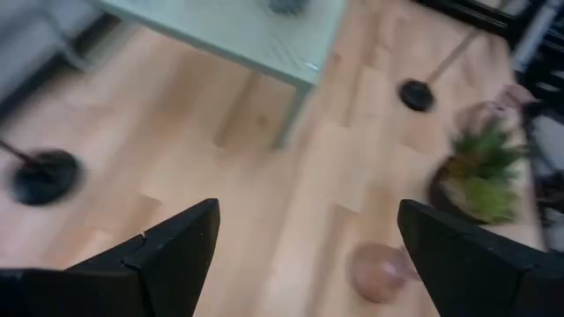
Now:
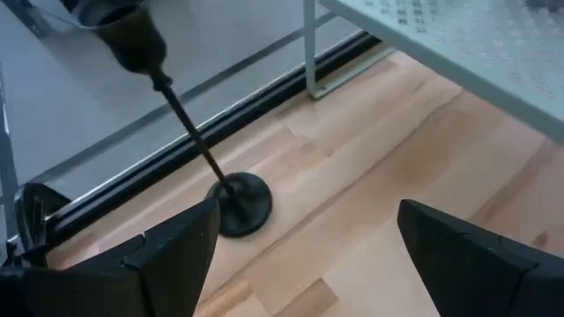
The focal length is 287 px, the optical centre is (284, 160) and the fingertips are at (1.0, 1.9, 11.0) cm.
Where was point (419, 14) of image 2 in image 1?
out of view
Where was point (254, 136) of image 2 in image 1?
[33, 113]
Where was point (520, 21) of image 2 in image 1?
out of view
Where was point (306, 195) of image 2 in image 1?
[106, 147]
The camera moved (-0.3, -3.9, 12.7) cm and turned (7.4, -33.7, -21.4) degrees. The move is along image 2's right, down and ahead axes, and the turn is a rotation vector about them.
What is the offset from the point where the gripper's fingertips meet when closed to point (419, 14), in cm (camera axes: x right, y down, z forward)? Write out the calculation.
Match in image 1: out of view, so can't triangulate
Estimated depth ≈ 19.7 cm
Right of the camera ≈ 9.4 cm
Down from the camera ≈ -10.2 cm
From the fingertips = (right, down, depth) - fingertips = (9.4, -10.2, 19.7) - (1.0, 1.9, 11.0) = (8.4, -12.1, 8.7) cm
If I closed now, would that point be between the fingertips? no
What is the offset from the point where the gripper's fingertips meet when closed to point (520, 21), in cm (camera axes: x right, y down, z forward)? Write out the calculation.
Match in image 1: out of view, so can't triangulate
Estimated depth ≈ 18.1 cm
Right of the camera ≈ 15.1 cm
Down from the camera ≈ -8.9 cm
From the fingertips = (right, down, depth) - fingertips = (15.1, -8.9, 18.1) - (1.0, 1.9, 11.0) = (14.1, -10.8, 7.1) cm
If I closed now, would that point be between the fingertips? no
